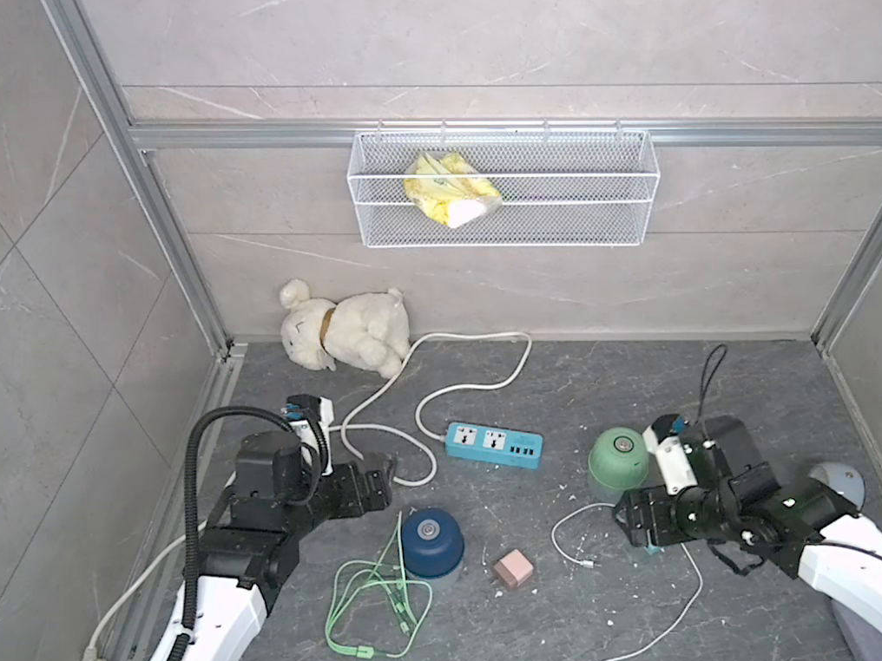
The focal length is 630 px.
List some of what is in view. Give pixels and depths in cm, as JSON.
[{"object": "thin white USB cable", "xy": [687, 553], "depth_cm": 94.6}, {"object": "cream plush toy", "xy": [377, 340], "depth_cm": 110.7}, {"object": "yellow crumpled bag", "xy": [449, 187], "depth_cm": 86.5}, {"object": "white wire mesh basket", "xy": [555, 179], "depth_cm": 92.8}]
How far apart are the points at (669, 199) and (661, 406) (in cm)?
35.4
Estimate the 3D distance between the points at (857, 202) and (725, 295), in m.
0.257
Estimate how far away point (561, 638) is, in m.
0.873
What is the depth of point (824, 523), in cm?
54.3
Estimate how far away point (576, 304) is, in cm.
122.3
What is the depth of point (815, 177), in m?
1.018
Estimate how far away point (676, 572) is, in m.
0.933
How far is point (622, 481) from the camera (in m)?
0.927
